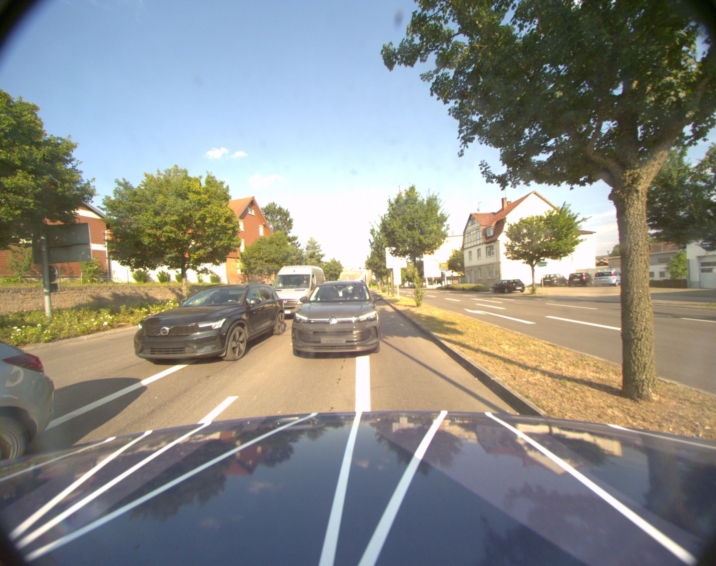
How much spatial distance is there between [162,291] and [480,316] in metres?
24.5

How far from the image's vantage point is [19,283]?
51.7ft

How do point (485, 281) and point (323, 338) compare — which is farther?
point (485, 281)

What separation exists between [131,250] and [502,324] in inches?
705

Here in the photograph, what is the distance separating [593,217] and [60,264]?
1221 inches

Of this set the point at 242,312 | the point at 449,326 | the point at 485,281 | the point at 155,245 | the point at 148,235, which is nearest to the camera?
the point at 242,312

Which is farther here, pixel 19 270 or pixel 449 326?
pixel 19 270

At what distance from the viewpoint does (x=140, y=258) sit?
13358 mm

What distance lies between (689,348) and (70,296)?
27.8 metres

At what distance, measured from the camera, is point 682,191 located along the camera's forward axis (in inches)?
429

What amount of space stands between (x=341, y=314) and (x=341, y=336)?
2.09ft

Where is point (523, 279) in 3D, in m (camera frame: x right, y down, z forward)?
(21.22, -0.76, 32.50)

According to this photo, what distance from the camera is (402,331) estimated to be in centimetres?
851

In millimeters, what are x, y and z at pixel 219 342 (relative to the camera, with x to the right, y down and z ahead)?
(-2632, 1061, 4743)

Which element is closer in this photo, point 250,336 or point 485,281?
point 250,336

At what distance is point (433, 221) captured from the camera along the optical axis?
12179 millimetres

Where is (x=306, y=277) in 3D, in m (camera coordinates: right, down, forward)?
(-2.60, -0.43, 12.38)

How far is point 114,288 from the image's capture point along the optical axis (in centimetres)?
1825

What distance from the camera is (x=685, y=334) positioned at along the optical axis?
6.82m

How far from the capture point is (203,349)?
461 cm

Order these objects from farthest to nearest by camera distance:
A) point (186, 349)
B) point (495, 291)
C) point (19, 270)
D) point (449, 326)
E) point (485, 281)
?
1. point (485, 281)
2. point (495, 291)
3. point (19, 270)
4. point (449, 326)
5. point (186, 349)

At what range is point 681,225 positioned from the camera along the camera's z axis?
38.2 ft

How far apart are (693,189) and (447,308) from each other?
11.8 m
